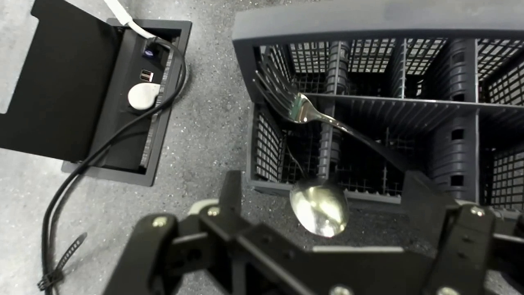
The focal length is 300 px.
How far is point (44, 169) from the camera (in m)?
0.415
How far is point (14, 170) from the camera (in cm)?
42.4
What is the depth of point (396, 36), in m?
0.135
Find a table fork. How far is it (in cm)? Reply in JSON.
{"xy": [306, 110], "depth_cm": 22.2}
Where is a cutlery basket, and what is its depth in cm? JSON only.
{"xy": [381, 107], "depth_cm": 23.1}
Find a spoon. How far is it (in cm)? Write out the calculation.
Position in the image: (321, 210)
Endpoints: (307, 180), (335, 235)
Apparent span = sqrt((335 - 307)^2 + (235 - 180)^2) = 62 px
Actual span ≈ 4.3 cm
Depth = focal length * actual span / apparent span = 300 * 4.3 / 62 = 20.8 cm
